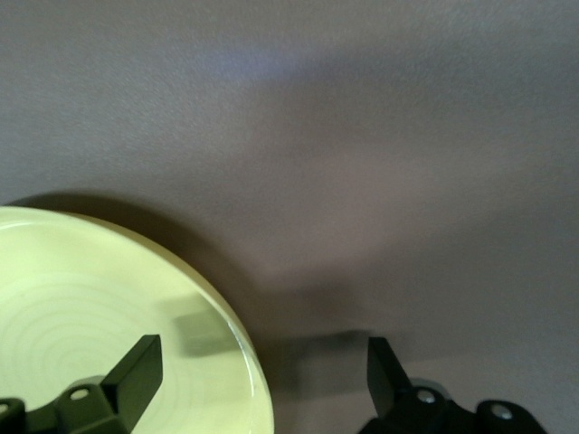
yellow plate position in the image ... [81, 298]
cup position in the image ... not in view
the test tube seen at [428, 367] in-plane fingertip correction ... test tube not visible
